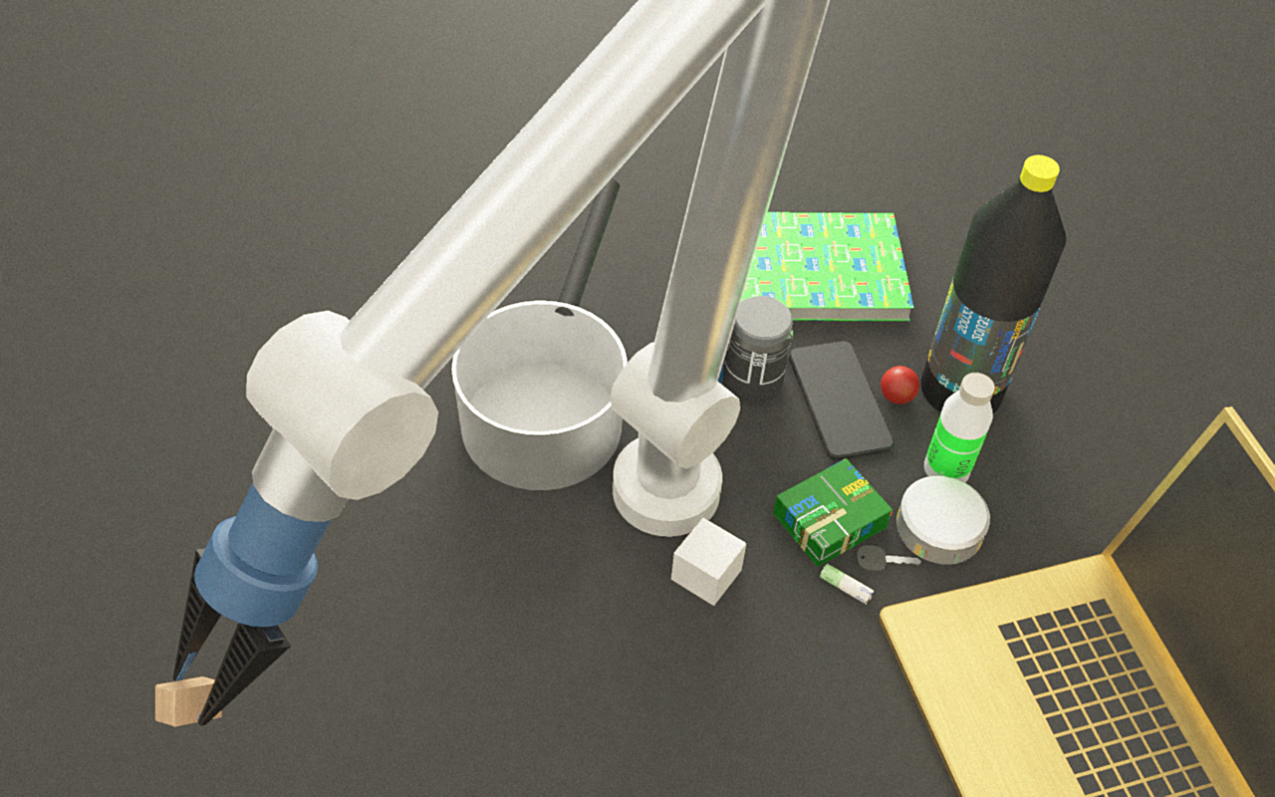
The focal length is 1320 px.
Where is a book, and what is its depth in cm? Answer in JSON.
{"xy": [832, 267], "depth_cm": 148.7}
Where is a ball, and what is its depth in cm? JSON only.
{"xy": [899, 385], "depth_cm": 136.4}
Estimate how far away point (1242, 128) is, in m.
1.706
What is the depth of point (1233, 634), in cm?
112.2
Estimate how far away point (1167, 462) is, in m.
1.358
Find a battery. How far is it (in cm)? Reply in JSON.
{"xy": [847, 584], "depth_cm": 123.7}
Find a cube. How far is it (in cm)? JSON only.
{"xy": [708, 561], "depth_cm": 120.6}
